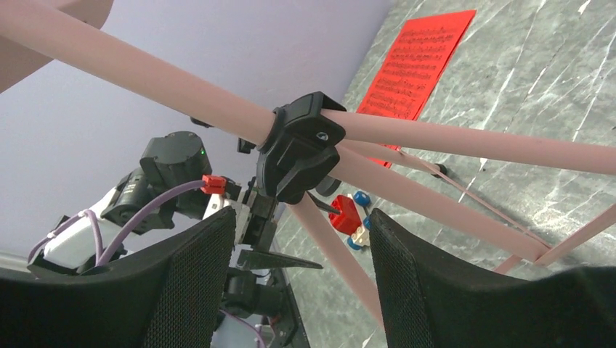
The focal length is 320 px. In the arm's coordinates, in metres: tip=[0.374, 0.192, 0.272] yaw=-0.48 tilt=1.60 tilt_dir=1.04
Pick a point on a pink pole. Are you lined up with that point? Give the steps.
Pink pole: pixel (431, 137)
Where the gripper would land if lowered vertically: (585, 318)
Offset right in the image ≈ 0.052 m (as if seen from straight overhead; perspective puts the point's pixel left of the landing spot)
Offset up in the image ≈ 0.027 m
Image right, in the arm's axes = (cos(yaw), sin(yaw)) = (cos(-0.48), sin(-0.48)) = (0.887, -0.462)
Image up, in the arm's axes = (-sin(yaw), cos(yaw)) = (0.462, 0.887)
Move = offset right · image right + offset up · image up = 0.052 · (0.887, -0.462) + 0.027 · (0.462, 0.887) = (0.059, 0.000) m
Goal = tip + move = (0.374, 0.192) + (0.059, 0.000) = (0.433, 0.192) m
Length of the move = √(0.059² + 0.000²) = 0.059 m
Lined up (within 0.02 m)? 0.059 ≥ 0.02, so no
